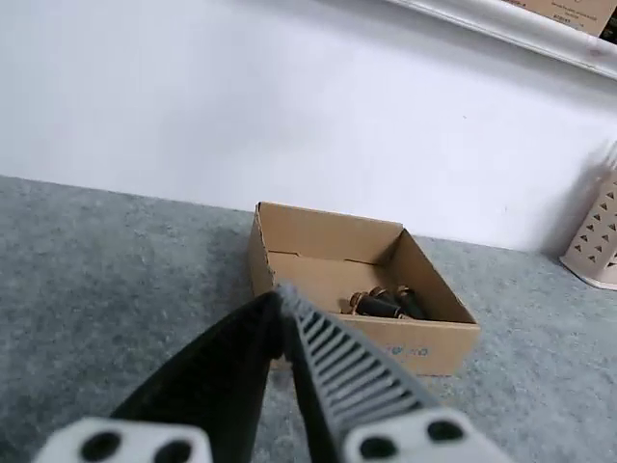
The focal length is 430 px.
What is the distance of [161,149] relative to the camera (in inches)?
17.00

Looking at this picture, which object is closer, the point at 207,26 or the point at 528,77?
the point at 207,26

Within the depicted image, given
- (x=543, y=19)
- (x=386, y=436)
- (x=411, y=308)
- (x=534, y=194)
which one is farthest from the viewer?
(x=534, y=194)

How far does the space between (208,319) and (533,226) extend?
475mm

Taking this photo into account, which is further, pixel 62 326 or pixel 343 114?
pixel 343 114

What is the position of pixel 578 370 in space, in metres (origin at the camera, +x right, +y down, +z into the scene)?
(0.242, 0.126, 0.391)

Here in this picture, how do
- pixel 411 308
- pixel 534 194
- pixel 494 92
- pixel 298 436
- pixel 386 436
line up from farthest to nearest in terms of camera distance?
pixel 534 194 → pixel 494 92 → pixel 411 308 → pixel 298 436 → pixel 386 436

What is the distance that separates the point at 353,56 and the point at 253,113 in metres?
0.114

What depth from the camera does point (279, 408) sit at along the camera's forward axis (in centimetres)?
26.7

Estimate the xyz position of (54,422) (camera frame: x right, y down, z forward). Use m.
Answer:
(-0.129, 0.097, 0.221)

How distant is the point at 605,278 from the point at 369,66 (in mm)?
418

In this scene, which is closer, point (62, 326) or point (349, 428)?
point (349, 428)

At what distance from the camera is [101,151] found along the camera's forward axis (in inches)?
16.54

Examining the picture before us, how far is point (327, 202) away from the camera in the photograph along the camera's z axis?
505mm

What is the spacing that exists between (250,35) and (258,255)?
0.673 ft

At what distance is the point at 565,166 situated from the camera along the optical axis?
1.833 feet

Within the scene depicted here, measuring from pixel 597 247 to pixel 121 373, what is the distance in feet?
1.920

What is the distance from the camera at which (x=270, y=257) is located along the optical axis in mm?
411

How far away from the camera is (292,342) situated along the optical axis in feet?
0.370

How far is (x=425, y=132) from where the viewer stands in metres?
0.490

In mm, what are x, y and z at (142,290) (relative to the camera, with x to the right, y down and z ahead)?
(-125, 45, 325)

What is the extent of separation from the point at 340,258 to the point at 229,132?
170 mm

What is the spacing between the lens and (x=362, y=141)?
47.8 centimetres
